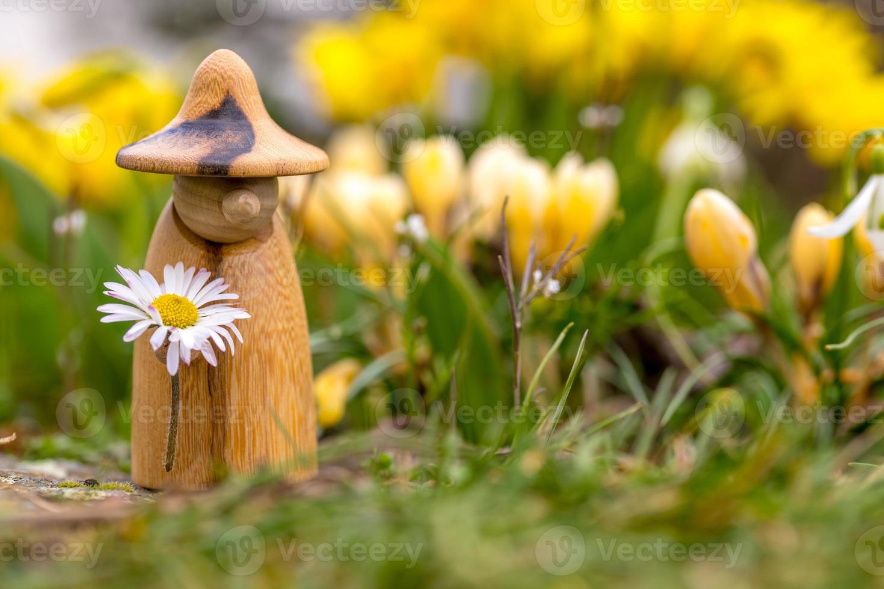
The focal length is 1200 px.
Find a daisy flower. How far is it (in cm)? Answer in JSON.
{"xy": [176, 312], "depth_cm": 22.3}
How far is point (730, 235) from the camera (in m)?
0.273
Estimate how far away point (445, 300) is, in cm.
30.1
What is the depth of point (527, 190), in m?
0.309
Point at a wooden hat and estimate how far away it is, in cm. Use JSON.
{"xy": [223, 131], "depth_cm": 23.4}
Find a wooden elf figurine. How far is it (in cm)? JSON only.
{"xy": [251, 265], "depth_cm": 24.2}
